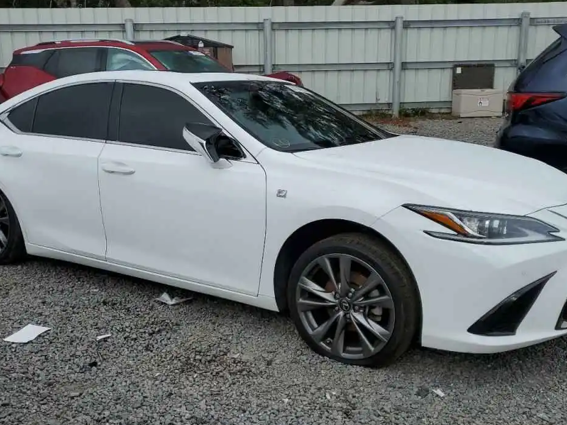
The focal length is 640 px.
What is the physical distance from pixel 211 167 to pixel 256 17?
10459 mm

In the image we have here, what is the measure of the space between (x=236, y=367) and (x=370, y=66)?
1124cm

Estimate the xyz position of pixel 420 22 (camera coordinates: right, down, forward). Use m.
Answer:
(2.85, -3.97, 13.60)

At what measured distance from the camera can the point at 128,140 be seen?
4.14 meters

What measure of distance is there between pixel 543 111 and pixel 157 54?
612cm

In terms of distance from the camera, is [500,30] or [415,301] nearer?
[415,301]

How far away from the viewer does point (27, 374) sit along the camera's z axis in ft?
11.1

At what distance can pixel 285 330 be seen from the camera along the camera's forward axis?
390cm

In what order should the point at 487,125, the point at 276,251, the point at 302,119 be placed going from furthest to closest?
the point at 487,125 > the point at 302,119 > the point at 276,251

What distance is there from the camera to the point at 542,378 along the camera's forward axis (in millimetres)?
3281

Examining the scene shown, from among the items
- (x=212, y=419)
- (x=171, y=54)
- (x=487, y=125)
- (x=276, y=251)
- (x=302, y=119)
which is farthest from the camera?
(x=487, y=125)

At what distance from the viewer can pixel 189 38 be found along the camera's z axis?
40.1 feet

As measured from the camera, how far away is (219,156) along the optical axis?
12.0ft

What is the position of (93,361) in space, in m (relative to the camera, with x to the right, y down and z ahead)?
(-1.04, 0.82, 3.52)

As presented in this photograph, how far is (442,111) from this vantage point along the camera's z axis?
14.1 metres

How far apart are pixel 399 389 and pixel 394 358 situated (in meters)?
0.16

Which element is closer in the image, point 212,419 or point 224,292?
point 212,419

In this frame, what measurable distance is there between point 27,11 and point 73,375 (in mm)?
11517

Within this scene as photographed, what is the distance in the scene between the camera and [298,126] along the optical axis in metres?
4.02

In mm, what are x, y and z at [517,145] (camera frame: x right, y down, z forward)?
(2027, -579, 5620)

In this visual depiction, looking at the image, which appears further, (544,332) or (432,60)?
(432,60)

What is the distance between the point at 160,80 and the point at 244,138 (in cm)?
84

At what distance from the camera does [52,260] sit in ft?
17.1
